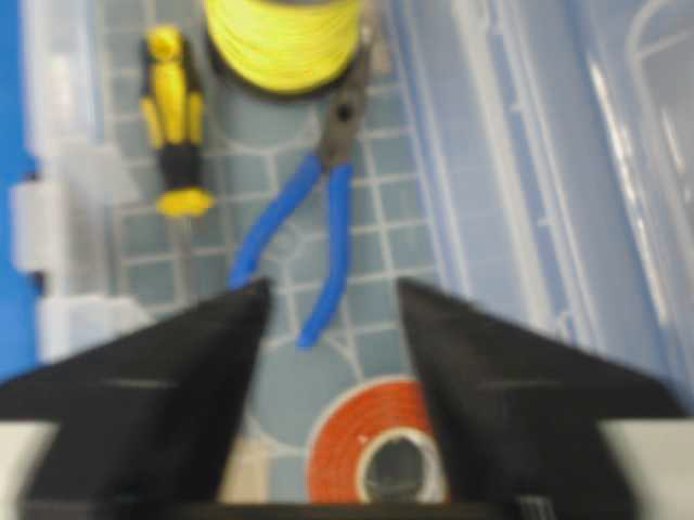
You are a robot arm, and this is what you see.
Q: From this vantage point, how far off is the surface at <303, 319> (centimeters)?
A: Approximately 33.5 centimeters
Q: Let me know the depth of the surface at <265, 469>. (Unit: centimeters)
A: Approximately 31.8 centimeters
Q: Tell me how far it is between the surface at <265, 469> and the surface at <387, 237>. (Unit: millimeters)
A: Approximately 124 millimeters
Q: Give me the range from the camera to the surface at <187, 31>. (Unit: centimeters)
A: Approximately 37.0 centimeters
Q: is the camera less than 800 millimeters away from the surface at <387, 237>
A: Yes
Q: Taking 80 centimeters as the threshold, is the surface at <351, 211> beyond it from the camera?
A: No
